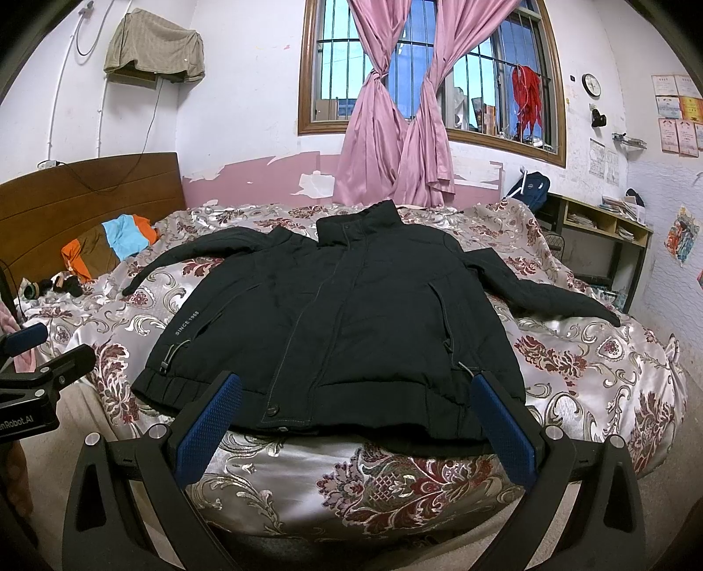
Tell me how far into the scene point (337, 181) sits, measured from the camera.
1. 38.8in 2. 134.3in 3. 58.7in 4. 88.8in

3

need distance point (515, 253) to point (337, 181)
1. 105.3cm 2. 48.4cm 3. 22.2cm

1

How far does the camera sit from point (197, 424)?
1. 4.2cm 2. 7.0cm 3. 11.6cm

2

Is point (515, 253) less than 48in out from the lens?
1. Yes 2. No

1

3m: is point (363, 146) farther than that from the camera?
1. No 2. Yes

1

